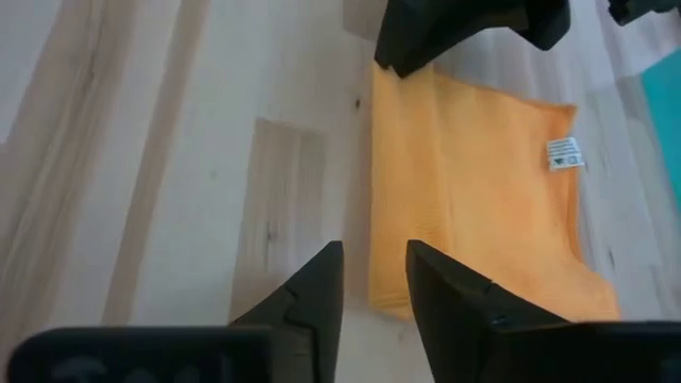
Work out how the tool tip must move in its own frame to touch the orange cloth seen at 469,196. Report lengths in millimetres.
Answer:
67 millimetres right; 21 millimetres down; 102 millimetres forward
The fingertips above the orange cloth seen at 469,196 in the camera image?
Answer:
no
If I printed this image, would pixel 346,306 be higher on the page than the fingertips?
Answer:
no
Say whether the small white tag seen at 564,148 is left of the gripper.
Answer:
no
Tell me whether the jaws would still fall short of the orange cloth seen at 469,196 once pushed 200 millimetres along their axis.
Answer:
no
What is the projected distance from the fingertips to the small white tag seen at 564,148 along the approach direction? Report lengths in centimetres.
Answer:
15.9 centimetres
